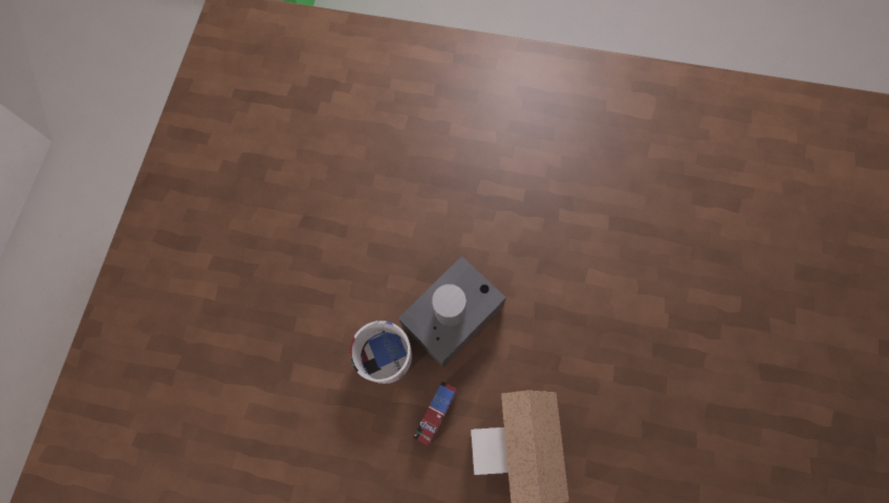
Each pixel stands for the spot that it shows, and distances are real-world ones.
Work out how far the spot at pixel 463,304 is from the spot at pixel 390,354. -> 18 centimeters.
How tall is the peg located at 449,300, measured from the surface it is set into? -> 7 centimeters.
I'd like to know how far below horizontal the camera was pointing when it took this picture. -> 72 deg.
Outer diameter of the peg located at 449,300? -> 5 centimeters.
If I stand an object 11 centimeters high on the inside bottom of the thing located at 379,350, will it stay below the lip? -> No.
